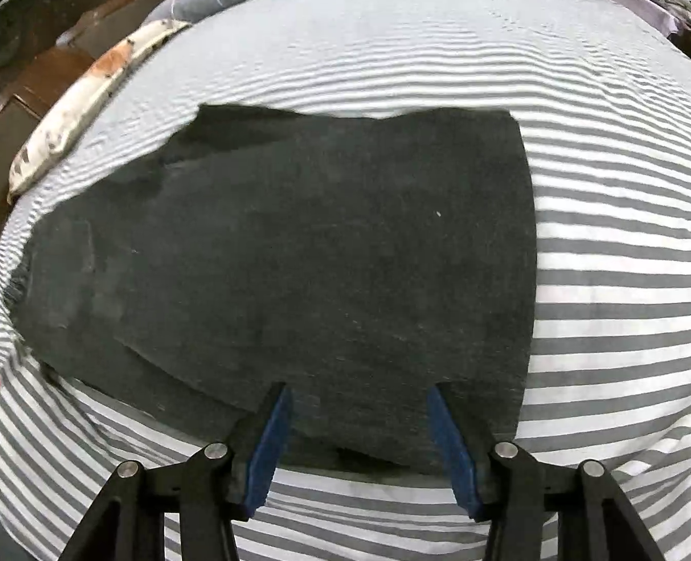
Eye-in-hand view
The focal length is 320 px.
Prompt: How much further away from here is the spot at pixel (386, 75) than the spot at pixel (613, 262)?
Response: approximately 10.4 cm

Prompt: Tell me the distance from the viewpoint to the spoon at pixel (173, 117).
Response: This photo doesn't show any spoon.

Prompt: Which has the larger distance to the camera, the spot at pixel (456, 401) or the spot at pixel (364, 108)?
Response: the spot at pixel (364, 108)

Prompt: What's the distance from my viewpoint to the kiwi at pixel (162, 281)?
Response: I don't see any kiwi in this image.

Prompt: Give a pixel on the dark charcoal fabric pants, and its distance along the optical axis in cm.
Response: (280, 269), 17.7 cm

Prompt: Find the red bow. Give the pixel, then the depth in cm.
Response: This photo doesn't show any red bow.

